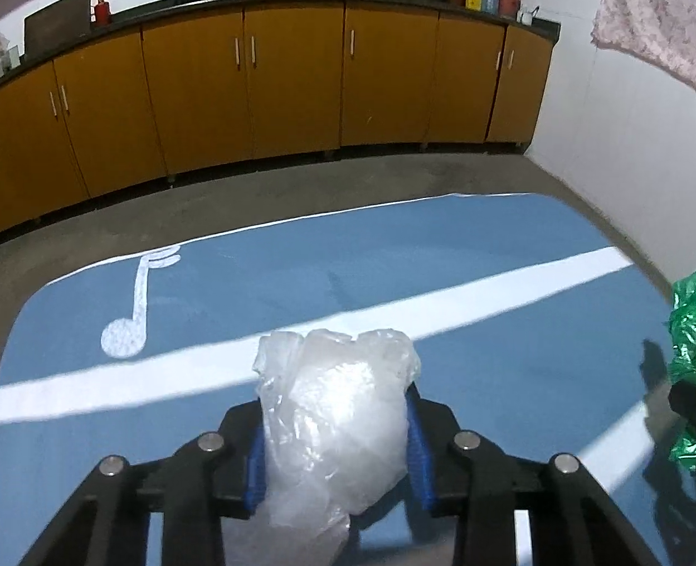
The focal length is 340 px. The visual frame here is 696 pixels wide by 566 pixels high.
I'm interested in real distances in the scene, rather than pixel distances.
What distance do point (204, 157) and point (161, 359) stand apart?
4.205 feet

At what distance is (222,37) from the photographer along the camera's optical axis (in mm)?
919

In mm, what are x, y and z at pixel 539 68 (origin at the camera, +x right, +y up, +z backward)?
(995, 1114, -1310)

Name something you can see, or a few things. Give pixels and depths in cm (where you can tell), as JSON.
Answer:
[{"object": "crumpled clear-white plastic bag", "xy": [335, 433]}, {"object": "blue mat", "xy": [481, 275], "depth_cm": 22.1}]

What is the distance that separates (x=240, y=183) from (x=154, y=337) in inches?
48.45

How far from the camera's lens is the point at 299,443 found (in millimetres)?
83

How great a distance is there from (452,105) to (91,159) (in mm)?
1580

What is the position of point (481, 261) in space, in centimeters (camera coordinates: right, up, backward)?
(9.6, 1.6, -23.2)

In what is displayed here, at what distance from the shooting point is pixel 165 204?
3.853ft

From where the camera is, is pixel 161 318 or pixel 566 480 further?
pixel 161 318

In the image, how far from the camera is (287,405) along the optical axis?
0.303 feet

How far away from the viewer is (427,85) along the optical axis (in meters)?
1.286

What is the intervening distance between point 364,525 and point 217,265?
0.591 feet

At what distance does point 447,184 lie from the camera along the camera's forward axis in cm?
134.7

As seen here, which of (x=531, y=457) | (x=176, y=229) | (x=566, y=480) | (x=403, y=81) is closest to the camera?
(x=566, y=480)

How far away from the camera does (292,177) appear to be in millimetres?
1324

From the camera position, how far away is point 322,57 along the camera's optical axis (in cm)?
109.2

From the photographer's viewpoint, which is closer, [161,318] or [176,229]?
[161,318]
